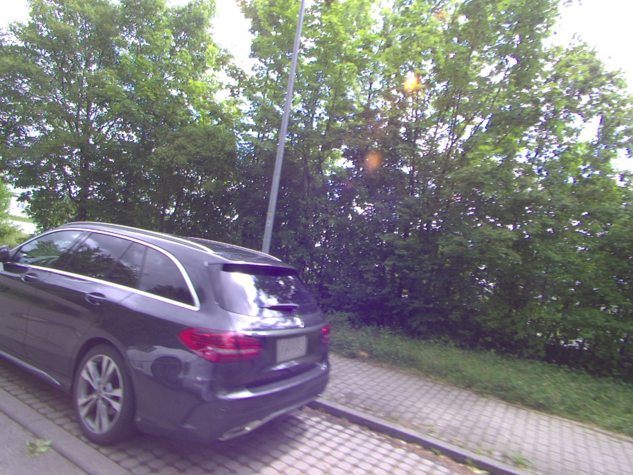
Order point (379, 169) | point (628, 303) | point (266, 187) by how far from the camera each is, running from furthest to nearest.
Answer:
point (379, 169), point (266, 187), point (628, 303)

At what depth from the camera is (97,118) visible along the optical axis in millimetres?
10573

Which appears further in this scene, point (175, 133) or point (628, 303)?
point (175, 133)

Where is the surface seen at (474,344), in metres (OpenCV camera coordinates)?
(2.85, 1.85, 7.01)

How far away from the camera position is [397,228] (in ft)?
23.8

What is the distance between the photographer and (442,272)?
7.49m

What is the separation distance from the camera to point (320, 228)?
30.2ft

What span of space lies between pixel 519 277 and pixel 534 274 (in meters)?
1.15

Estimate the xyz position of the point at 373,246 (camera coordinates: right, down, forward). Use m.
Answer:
(1.09, 0.16, 7.50)

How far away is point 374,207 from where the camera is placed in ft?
29.1

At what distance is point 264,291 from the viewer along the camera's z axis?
3880 mm

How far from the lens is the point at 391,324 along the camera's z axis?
8184 mm

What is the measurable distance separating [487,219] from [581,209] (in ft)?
6.99

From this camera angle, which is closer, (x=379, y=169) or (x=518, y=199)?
(x=518, y=199)

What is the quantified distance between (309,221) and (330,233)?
34.7 inches

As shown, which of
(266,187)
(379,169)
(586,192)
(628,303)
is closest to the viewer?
(628,303)

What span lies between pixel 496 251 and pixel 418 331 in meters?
2.25

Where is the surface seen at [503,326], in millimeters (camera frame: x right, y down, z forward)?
(3485, 1597, 7245)

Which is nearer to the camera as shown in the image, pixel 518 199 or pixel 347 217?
pixel 518 199

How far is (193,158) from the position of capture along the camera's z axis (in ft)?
29.5

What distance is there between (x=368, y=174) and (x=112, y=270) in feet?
21.3

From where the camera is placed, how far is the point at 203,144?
847 cm

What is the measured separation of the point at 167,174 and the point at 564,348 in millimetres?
9815
